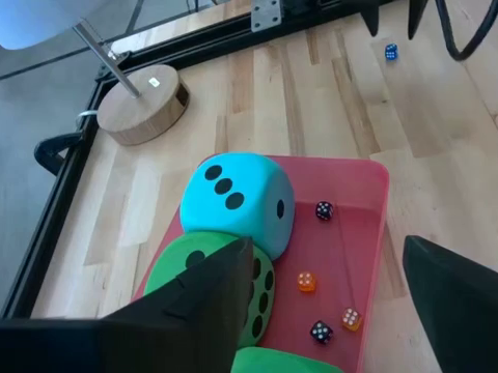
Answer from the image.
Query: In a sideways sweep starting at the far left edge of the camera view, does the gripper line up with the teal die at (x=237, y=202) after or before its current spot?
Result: before
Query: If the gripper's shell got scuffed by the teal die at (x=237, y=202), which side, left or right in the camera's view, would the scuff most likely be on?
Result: left
